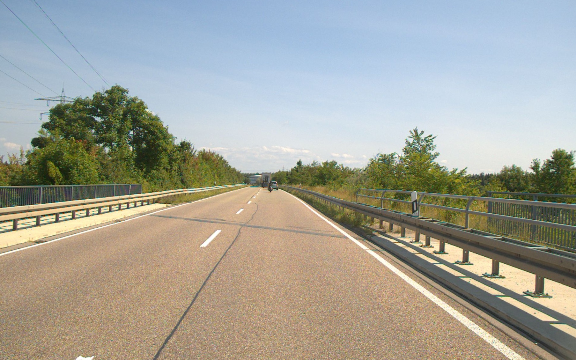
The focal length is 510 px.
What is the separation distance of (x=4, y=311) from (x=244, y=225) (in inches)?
490

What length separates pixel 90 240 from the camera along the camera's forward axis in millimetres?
13164

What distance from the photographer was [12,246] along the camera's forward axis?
37.9 feet

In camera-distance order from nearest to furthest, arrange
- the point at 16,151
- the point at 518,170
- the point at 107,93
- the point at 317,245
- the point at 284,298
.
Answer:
the point at 284,298
the point at 317,245
the point at 16,151
the point at 107,93
the point at 518,170

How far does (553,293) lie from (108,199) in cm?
1687

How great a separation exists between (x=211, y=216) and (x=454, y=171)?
15.7 m

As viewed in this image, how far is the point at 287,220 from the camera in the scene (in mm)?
20920

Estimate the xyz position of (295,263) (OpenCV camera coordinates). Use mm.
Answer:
(140, 1506, 9730)

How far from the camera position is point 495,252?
296 inches

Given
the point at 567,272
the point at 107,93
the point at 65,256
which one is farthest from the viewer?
the point at 107,93

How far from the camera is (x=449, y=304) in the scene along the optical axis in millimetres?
6563

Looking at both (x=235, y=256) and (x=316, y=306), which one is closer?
(x=316, y=306)

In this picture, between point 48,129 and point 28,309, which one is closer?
point 28,309

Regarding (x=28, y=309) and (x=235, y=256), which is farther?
(x=235, y=256)

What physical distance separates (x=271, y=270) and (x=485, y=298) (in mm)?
3616

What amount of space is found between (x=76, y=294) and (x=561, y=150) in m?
52.4

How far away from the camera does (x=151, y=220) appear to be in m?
19.9

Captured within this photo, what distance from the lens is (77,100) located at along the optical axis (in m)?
36.3

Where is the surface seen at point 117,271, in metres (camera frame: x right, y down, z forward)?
(-2.87, 1.47, 8.69)

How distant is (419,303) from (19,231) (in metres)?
11.2

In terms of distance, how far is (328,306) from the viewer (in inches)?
254

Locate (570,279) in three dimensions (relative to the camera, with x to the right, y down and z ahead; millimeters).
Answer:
(3079, 1030, 5609)

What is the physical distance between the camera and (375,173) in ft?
174
